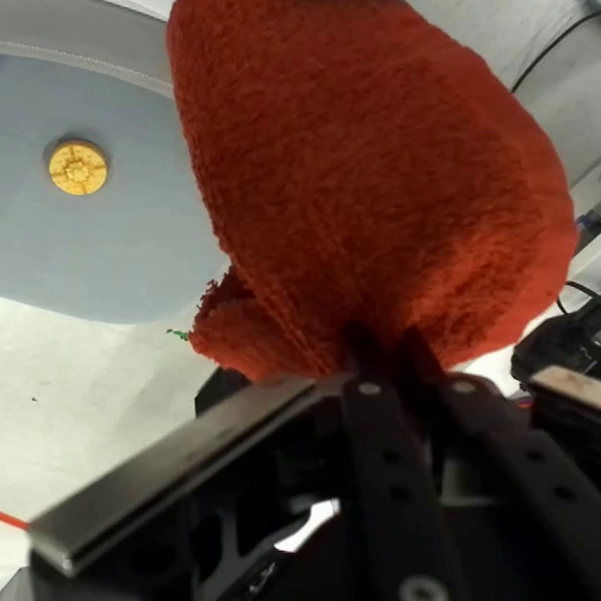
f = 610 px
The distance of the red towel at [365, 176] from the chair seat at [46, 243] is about 78 cm.
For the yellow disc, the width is 8 cm.
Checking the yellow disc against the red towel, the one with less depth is the red towel.
